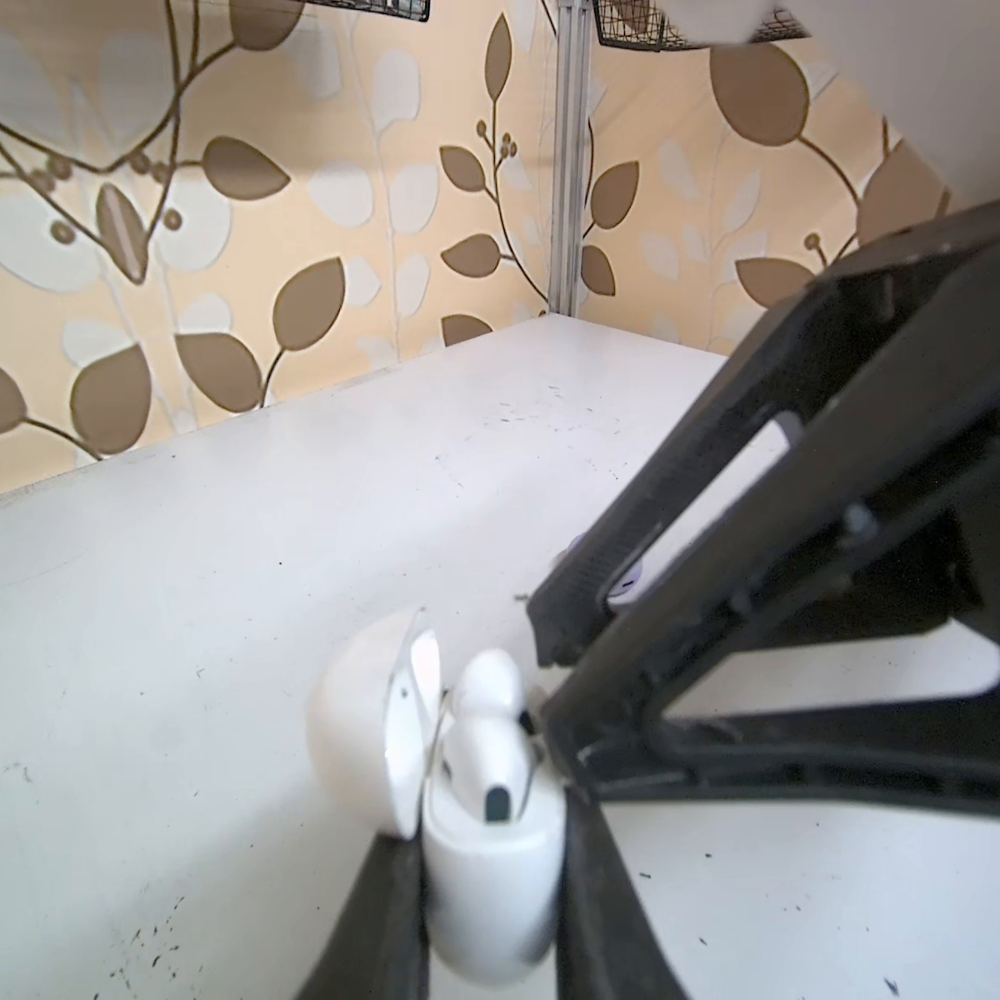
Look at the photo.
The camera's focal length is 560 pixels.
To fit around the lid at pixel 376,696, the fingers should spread 1.9 cm.
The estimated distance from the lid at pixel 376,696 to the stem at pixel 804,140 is 77.6 cm.
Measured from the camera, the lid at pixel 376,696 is 8.1 cm away.
